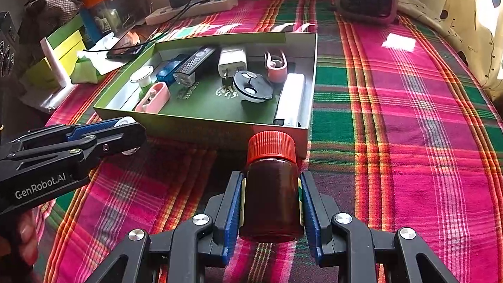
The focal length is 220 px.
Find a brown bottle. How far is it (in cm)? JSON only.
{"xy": [271, 206], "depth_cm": 9.1}
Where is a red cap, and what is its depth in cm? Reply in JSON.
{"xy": [269, 143], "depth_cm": 11.4}
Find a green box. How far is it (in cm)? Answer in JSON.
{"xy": [185, 118], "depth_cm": 16.2}
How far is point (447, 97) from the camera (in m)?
0.192
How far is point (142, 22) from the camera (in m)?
0.549
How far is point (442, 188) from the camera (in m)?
0.127
